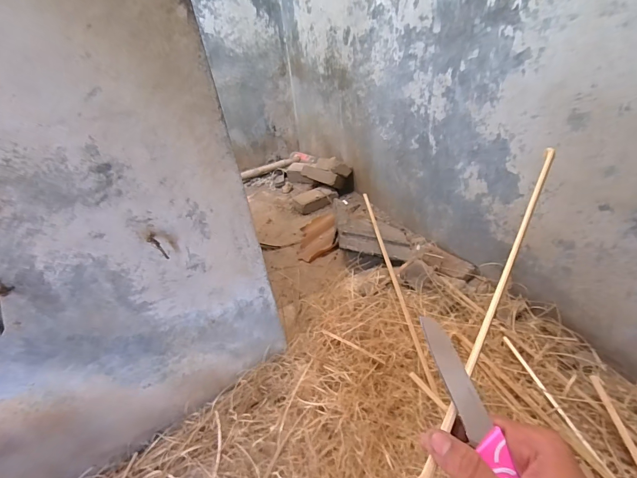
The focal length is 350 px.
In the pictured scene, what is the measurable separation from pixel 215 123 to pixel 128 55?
150 mm

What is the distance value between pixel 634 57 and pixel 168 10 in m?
0.808

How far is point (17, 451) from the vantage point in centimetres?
73.1

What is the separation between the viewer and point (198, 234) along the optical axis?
0.676 meters

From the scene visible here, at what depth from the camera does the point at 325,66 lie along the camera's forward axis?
1597mm

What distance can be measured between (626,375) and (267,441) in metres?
0.888

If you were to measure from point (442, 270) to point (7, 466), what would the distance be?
123.6 cm

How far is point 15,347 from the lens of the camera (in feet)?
2.002

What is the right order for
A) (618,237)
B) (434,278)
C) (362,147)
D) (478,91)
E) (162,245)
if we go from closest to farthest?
1. (162,245)
2. (618,237)
3. (478,91)
4. (434,278)
5. (362,147)

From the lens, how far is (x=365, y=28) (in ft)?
4.155

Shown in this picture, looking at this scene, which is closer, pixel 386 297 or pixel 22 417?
pixel 22 417

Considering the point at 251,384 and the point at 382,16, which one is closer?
the point at 251,384

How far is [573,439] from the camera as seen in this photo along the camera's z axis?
2.411ft

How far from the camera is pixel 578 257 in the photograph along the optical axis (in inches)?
33.76

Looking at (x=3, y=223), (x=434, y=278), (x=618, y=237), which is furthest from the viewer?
(x=434, y=278)

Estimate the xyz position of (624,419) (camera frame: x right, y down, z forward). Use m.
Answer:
(0.659, 0.387, 0.749)

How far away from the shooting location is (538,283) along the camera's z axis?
0.972 meters

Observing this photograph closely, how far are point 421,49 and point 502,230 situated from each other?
0.606 m

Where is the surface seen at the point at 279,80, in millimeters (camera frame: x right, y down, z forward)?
(-216, -874, 1917)

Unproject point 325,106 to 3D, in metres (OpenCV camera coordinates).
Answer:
(0.035, -0.656, 1.720)

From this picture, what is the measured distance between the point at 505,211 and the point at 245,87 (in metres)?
1.436

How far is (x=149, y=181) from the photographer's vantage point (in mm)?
586

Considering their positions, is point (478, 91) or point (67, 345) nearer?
point (67, 345)
